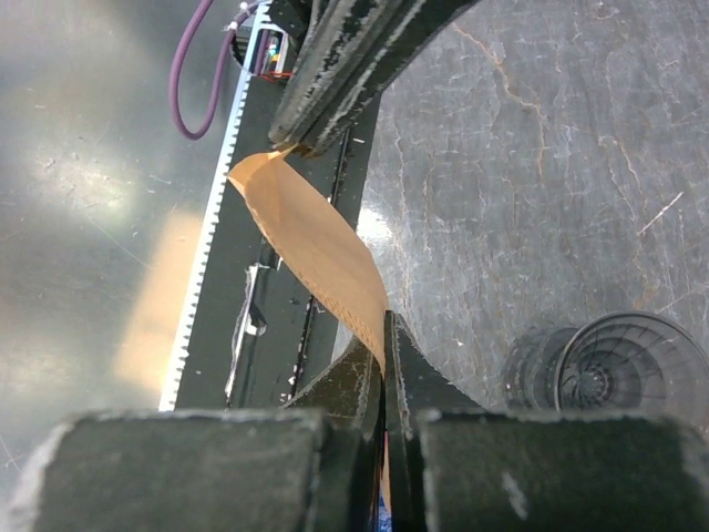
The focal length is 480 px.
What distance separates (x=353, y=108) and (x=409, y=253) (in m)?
0.400

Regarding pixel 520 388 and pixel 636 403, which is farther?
pixel 520 388

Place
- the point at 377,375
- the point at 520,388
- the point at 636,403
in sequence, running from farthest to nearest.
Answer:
the point at 520,388 > the point at 636,403 > the point at 377,375

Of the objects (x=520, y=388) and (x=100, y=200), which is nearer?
(x=520, y=388)

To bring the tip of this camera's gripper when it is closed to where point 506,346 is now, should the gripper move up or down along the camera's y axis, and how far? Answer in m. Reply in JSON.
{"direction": "down", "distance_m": 0.063}

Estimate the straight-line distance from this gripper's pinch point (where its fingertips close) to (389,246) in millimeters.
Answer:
350

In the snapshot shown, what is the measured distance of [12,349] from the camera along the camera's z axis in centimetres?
51.3

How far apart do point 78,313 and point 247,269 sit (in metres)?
0.181

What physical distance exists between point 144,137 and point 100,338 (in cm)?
21.8

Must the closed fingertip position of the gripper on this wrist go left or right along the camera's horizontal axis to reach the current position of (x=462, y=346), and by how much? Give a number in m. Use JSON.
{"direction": "right", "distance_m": 0.100}

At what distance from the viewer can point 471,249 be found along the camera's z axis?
487 mm

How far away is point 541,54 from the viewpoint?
0.514 metres

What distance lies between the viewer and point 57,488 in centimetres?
3.3

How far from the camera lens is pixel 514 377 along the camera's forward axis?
42.5 centimetres

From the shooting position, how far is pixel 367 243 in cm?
50.0

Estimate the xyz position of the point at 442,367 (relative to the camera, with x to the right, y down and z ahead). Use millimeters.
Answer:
(89, 101, 471)

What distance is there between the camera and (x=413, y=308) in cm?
48.3

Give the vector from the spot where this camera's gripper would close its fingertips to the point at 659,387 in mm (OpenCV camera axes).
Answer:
(207, 68, 172)

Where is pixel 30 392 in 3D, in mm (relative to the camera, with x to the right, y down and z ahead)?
(-326, 128, 504)

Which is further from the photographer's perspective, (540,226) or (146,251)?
(146,251)

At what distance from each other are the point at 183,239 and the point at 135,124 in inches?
5.66

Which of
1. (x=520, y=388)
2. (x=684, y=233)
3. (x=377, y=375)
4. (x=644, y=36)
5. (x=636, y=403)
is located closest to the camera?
(x=377, y=375)

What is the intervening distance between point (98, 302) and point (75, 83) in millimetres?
250

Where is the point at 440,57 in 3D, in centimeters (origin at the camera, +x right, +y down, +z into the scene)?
(9.6, -23.2, 52.4)

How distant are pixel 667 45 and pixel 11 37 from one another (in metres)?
0.741

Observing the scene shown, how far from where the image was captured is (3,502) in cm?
48.8

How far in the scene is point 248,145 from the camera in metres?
0.523
